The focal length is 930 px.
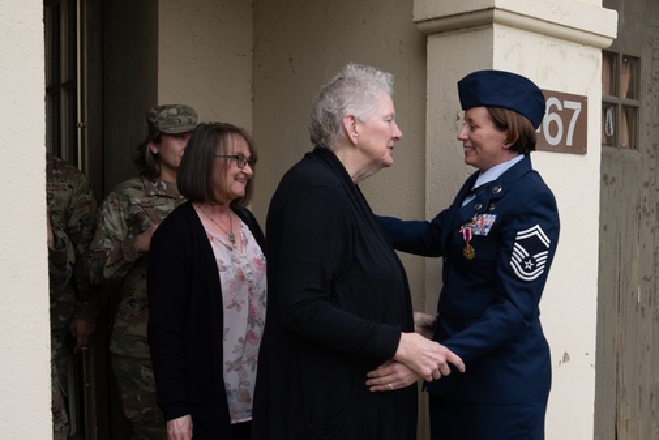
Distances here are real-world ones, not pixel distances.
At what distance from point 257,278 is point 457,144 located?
2.76 feet

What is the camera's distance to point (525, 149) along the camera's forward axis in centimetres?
283

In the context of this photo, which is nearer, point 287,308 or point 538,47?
point 287,308

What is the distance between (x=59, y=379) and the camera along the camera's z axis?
3.78m

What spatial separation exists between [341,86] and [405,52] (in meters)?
0.82

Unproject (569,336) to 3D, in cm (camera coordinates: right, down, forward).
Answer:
(89, 43, 336)

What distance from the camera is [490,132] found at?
9.13 ft

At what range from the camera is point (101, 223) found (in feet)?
12.1

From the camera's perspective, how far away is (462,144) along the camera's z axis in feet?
10.1

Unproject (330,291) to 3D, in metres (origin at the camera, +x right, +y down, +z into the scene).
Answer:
(0.00, 0.20, 2.55)

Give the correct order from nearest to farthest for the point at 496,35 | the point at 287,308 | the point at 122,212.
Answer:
the point at 287,308 < the point at 496,35 < the point at 122,212

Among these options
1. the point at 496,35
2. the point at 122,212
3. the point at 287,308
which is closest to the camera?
the point at 287,308

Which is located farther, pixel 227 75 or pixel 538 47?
pixel 227 75

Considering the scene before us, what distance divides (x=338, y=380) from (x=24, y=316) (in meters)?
0.83

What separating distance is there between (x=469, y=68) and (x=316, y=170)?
85cm

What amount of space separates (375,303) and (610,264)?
78.6 inches

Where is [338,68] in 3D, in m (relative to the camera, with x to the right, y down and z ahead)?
(0.04, -0.61, 3.85)

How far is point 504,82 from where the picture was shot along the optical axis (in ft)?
9.09

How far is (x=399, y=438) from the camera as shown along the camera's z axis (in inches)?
108

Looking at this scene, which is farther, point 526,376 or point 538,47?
point 538,47

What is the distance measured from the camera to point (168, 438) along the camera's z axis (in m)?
3.11

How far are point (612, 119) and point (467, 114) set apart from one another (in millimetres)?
1657

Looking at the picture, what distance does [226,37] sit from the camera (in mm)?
4308
